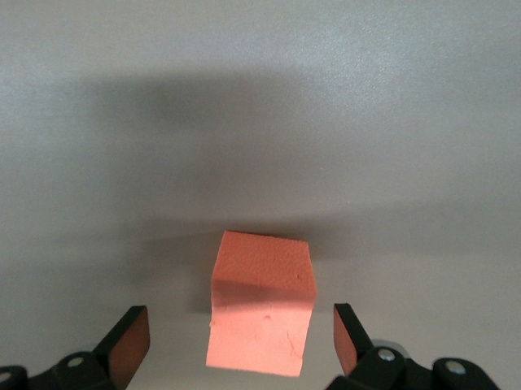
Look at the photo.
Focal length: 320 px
gap between jaw tips and the orange block at (263, 279)? Roughly is fine. Don't use digits.
Two centimetres
